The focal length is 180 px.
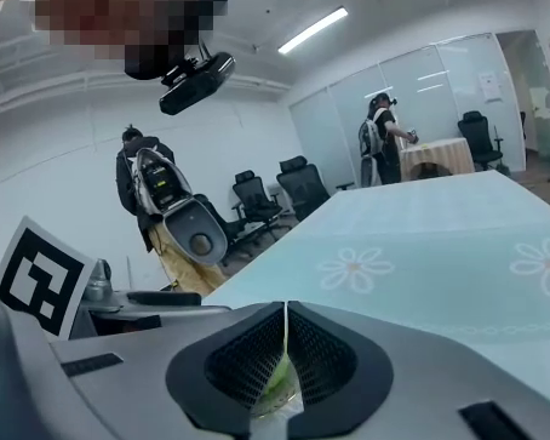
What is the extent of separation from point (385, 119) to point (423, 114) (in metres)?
1.390

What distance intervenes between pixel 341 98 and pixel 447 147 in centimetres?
209.7

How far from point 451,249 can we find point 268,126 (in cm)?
370.0

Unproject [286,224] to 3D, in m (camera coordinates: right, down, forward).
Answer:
(0.192, 0.083, 3.073)

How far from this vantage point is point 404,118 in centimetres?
233.7

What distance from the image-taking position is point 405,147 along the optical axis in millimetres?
2533

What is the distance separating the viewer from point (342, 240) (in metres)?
0.482

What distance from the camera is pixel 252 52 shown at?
255.3 centimetres

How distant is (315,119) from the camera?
334.5cm

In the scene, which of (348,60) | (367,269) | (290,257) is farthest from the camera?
(348,60)

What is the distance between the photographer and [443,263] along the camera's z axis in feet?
0.808

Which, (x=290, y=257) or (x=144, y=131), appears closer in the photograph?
(x=290, y=257)

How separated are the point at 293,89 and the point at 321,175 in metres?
1.975

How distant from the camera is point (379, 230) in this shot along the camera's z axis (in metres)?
0.449

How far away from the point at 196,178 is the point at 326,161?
8.271ft

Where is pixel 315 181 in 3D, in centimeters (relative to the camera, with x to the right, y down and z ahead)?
(45.4, -43.6, 198.6)

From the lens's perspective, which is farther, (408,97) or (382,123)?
(408,97)

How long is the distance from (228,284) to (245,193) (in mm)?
2478

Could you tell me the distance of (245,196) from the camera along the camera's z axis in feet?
9.328

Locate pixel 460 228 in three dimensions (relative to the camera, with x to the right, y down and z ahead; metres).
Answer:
(0.419, 0.025, 0.296)

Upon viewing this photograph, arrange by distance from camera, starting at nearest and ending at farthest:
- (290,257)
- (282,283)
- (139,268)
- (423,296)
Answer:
(423,296) → (282,283) → (290,257) → (139,268)

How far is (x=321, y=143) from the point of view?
11.420 ft
